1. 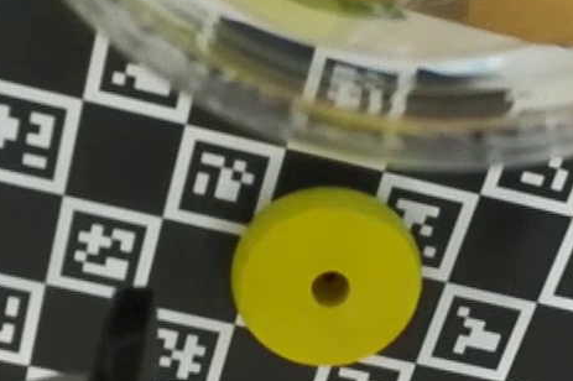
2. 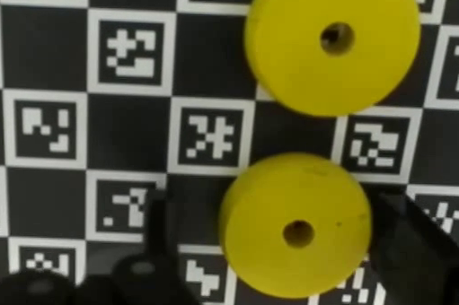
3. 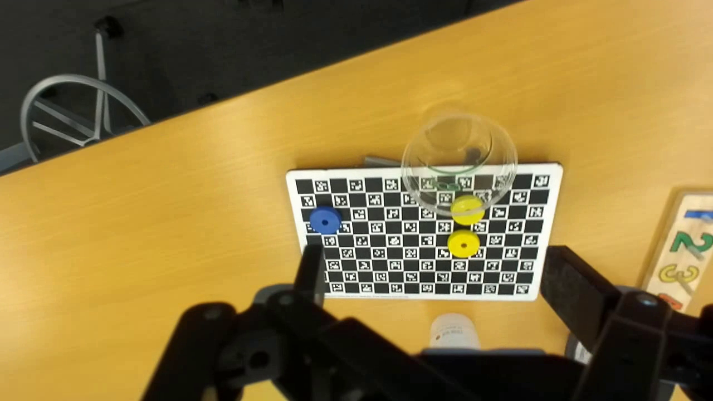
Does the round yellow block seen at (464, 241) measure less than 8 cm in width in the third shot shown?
yes
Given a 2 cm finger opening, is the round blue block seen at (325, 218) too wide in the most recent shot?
yes
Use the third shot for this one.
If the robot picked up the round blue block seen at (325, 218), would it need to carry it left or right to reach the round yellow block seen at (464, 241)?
right
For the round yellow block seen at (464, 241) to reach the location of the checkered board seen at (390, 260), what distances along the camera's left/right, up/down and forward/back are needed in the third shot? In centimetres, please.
left by 8.3 cm, down by 2.9 cm and forward by 4.1 cm
